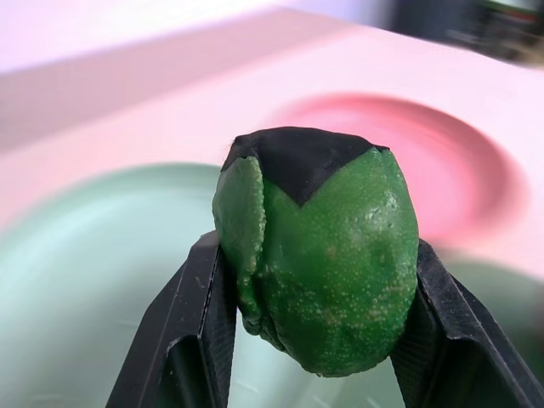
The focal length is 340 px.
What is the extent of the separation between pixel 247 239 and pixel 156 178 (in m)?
0.181

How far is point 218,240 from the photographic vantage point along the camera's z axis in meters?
0.081

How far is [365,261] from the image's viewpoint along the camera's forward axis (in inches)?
2.47

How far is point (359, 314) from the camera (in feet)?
0.206

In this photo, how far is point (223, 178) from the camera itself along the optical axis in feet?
0.266

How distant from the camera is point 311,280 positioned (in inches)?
2.48

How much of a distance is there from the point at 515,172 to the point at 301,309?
0.310 metres

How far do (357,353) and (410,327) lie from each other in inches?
0.54

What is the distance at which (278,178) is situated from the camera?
6.9cm

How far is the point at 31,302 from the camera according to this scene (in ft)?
0.569

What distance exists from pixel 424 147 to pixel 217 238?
0.281 meters

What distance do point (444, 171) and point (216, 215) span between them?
25.9 cm

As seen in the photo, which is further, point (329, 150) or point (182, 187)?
point (182, 187)

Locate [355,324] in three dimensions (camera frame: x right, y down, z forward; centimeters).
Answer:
(1.6, 2.2, 6.3)

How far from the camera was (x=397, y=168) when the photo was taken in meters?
0.074

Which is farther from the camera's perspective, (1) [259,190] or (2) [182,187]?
(2) [182,187]

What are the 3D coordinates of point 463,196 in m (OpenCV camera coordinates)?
(0.147, -0.007, 0.254)

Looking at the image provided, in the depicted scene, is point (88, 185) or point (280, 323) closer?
point (280, 323)

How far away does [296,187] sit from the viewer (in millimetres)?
67

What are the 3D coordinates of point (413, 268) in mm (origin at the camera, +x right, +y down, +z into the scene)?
(29, 13, 68)
